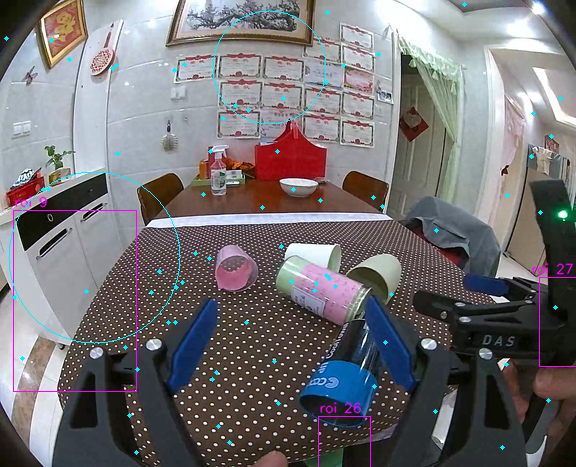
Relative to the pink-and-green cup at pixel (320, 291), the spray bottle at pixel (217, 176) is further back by 23 inches.
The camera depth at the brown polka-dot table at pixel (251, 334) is 11 inches.
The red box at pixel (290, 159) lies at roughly 48 inches from the camera.
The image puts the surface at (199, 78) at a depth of 41 inches.
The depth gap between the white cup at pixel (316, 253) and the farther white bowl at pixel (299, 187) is 21 inches.
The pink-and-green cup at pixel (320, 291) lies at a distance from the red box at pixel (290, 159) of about 42 inches.
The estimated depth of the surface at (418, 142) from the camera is 79 inches.
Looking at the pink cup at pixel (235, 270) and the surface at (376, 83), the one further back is the surface at (376, 83).
